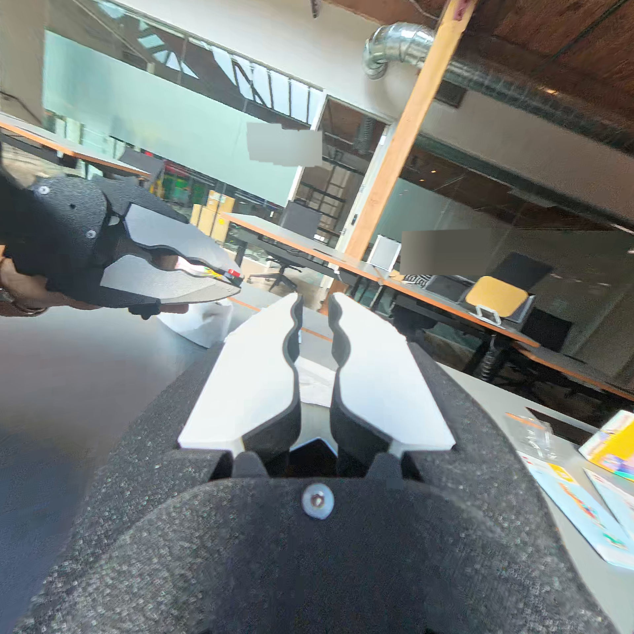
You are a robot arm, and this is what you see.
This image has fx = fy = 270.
Prompt: From where the camera sits, does the surface at column 240, row 88 lie nearer than the surface at column 611, row 29?
Response: no

Prompt: Work out how far the surface at column 287, row 53 is from the surface at column 432, row 349. Report lengths in m. Tell me briefly.
Response: Somewhere around 4.18 metres.

Prompt: From the camera's point of view, how much farther is the surface at column 583, row 320 than the surface at column 287, row 53? Report lengths in m. Tell me briefly.
Response: About 0.72 metres.

